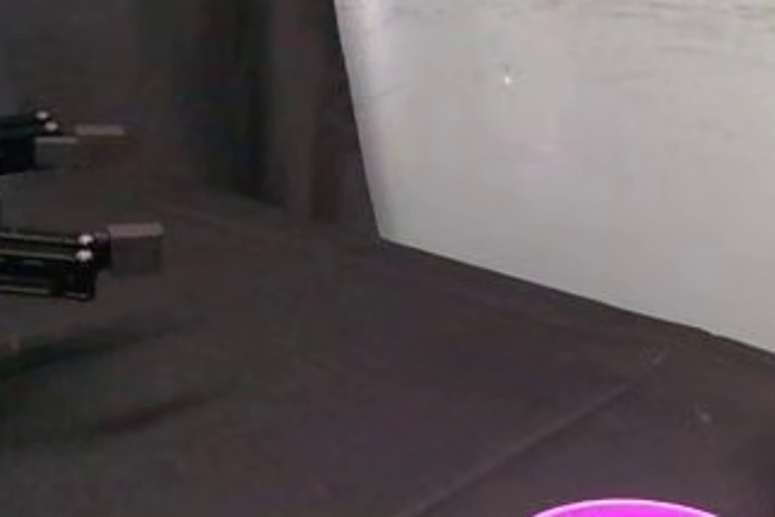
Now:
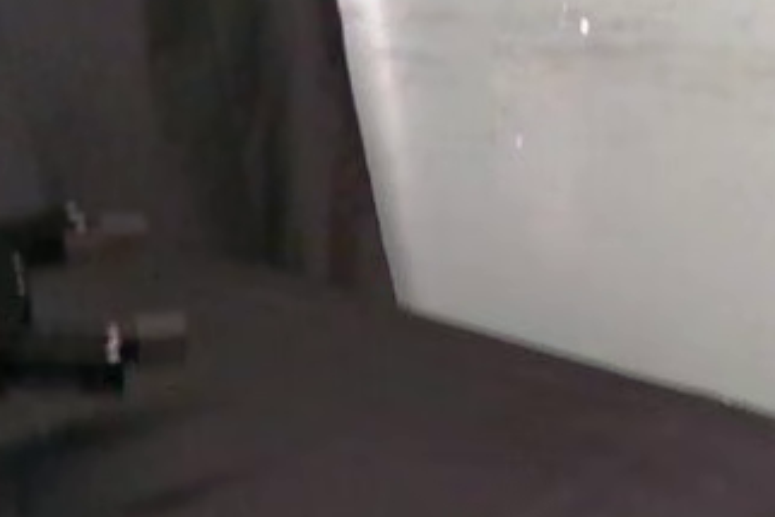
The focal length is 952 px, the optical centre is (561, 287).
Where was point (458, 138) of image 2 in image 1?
[445, 75]
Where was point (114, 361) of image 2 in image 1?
[85, 259]
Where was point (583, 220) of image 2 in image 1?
[571, 161]
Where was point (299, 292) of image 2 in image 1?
[280, 222]
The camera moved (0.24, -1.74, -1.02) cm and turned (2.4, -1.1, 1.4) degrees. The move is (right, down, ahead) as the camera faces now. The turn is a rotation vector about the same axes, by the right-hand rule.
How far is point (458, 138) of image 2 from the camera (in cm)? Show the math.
Match in image 1: (445, 75)
Lens distortion: small
Corrected for the turn = (445, 75) rotated by (-2.4, 1.1, -1.4) degrees = (460, 120)
Parallax in y = 120 − 138 = -18 px
Pixels from centre = 120 − 287 = -167 px
Depth = (focal length × move down − pixels from centre × move ahead) ÷ parallax = (952 × (-1.74) − (-167) × (-1.02)) ÷ (-18) = (-1656.48 − 170.34) ÷ (-18) = -1826.82 ÷ (-18) = 101.5 cm
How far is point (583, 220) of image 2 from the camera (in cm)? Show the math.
Match in image 1: (571, 161)
Lens distortion: small
Corrected for the turn = (571, 161) rotated by (-2.4, 1.1, -1.4) degrees = (587, 201)
Parallax in y = 201 − 220 = -19 px
Pixels from centre = 201 − 287 = -86 px
Depth = (focal length × move down − pixels from centre × move ahead) ÷ parallax = (952 × (-1.74) − (-86) × (-1.02)) ÷ (-19) = (-1656.48 − 87.72) ÷ (-19) = -1744.2 ÷ (-19) = 91.8 cm
